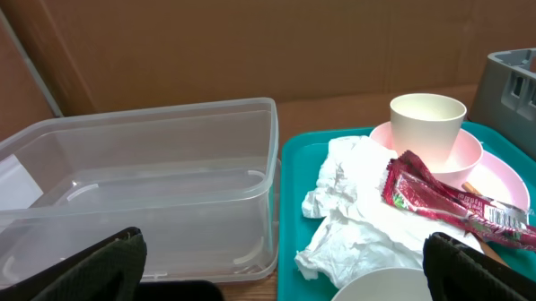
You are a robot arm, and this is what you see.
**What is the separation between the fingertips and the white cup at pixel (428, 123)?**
25.2 cm

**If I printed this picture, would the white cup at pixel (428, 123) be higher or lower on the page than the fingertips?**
higher

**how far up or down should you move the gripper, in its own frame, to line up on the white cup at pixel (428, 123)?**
4.2 cm down

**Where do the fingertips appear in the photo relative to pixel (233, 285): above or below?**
above

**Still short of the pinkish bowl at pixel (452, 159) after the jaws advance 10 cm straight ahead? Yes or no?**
yes

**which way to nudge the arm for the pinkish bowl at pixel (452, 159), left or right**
right

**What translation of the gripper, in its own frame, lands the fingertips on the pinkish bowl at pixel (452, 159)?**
18.5 cm to the right, 8.8 cm down, 21.1 cm forward

